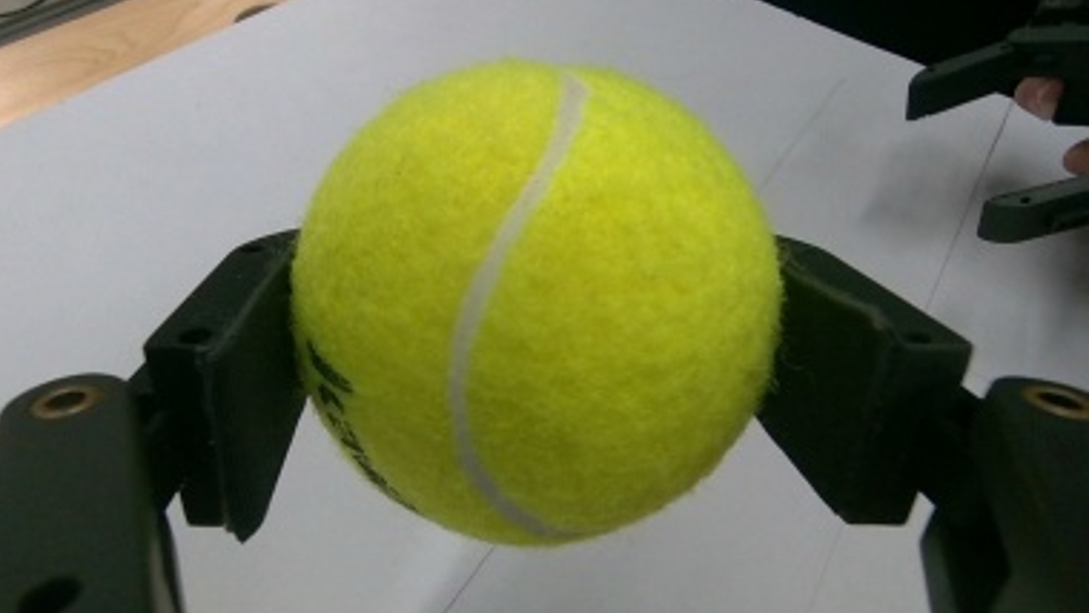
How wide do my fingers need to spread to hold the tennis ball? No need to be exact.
5 cm
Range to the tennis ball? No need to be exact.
6 cm
